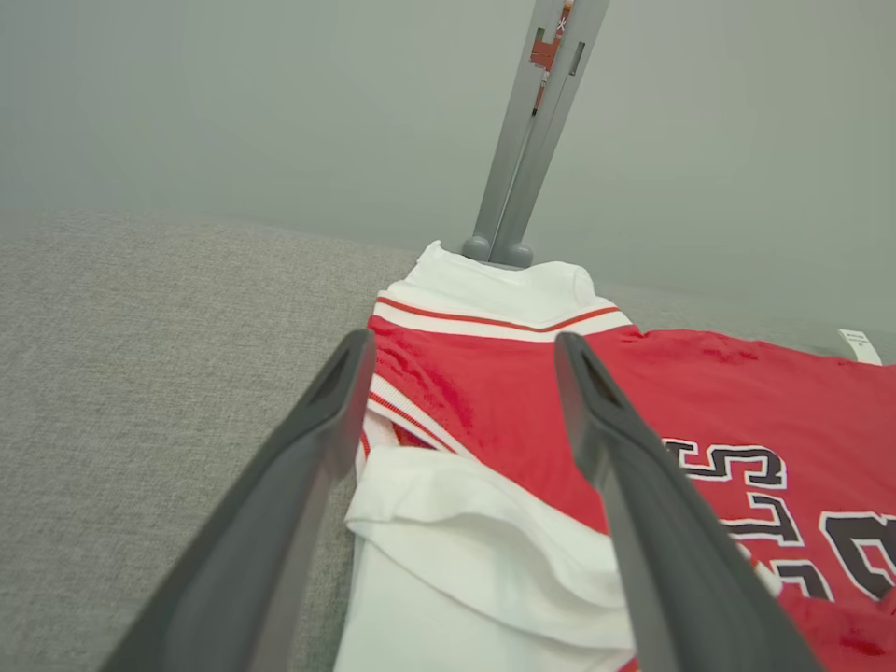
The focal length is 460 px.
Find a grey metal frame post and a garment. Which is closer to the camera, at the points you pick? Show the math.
Grey metal frame post: at (530, 132), depth ≈ 56.9 cm
Garment: at (875, 496), depth ≈ 21.9 cm
Compare the depths: 21.9 < 56.9
Closer: garment
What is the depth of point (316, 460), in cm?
7.5
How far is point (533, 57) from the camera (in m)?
0.517
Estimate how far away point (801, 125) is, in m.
0.576
